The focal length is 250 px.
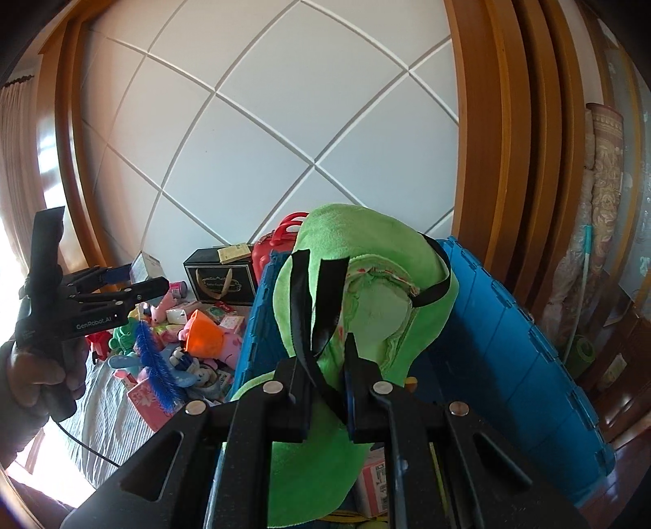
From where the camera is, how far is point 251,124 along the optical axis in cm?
65.7

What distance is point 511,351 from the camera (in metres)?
0.30

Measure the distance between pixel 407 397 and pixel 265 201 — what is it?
809 millimetres

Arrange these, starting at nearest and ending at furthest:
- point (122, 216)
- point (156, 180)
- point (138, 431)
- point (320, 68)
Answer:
point (138, 431), point (320, 68), point (156, 180), point (122, 216)

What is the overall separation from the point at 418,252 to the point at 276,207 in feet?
2.41

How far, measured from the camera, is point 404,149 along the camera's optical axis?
0.67 m

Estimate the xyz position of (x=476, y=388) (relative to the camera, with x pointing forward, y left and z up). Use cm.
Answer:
(37.9, -28.8, -21.5)

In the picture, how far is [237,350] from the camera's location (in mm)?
612

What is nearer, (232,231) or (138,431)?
(138,431)

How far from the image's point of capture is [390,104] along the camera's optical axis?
1.946 ft

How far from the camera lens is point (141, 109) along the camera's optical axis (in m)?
0.60

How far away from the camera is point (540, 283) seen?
0.69m

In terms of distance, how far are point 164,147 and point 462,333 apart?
1.08 meters

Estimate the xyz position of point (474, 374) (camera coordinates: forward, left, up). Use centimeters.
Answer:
(39.4, -28.7, -19.1)

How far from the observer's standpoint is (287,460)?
76mm

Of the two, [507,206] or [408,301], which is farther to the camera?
[507,206]

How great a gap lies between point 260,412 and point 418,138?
79.1 cm
